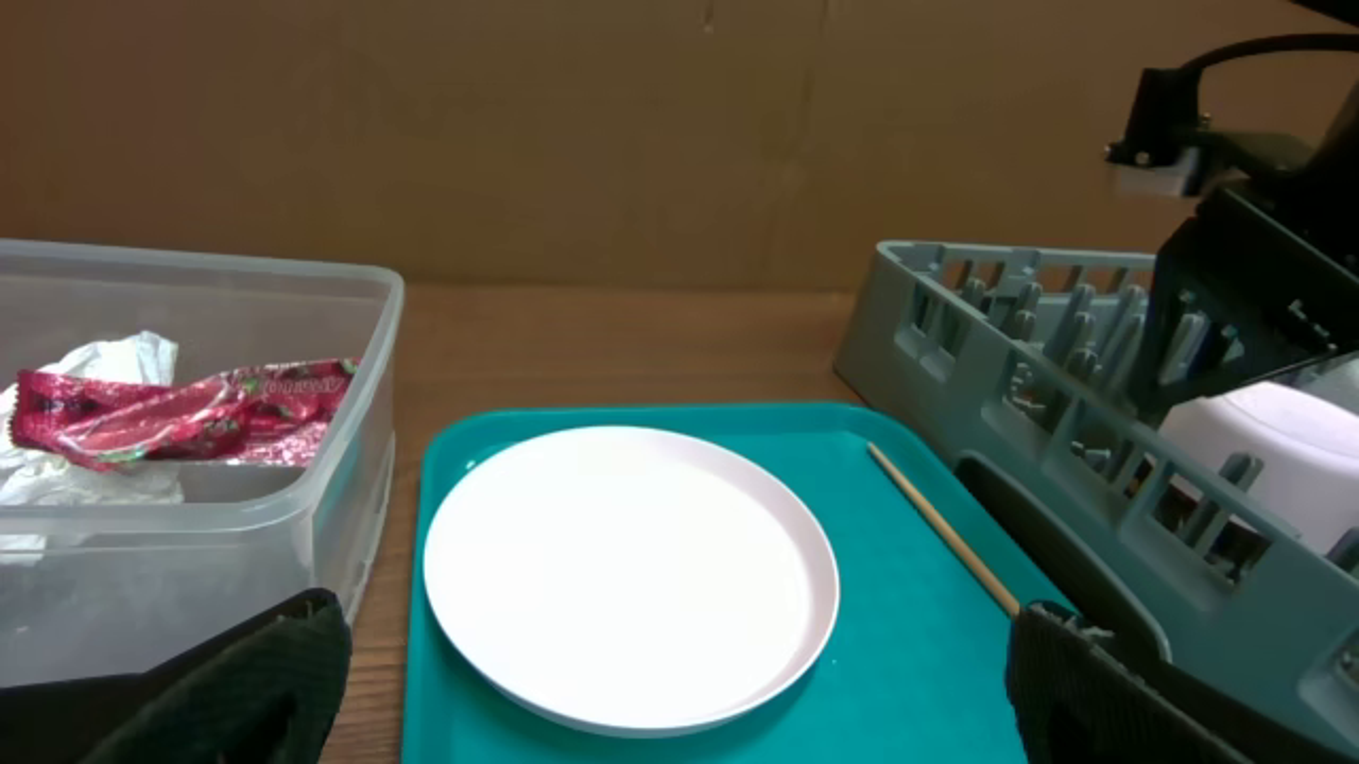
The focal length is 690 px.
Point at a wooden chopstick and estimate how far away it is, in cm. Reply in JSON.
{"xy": [926, 510], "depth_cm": 40.2}
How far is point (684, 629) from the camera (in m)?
0.30
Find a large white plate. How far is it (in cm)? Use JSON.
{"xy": [633, 580], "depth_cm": 32.2}
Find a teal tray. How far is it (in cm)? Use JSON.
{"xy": [899, 697], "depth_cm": 29.2}
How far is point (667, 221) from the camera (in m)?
0.62
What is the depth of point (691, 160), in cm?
59.5
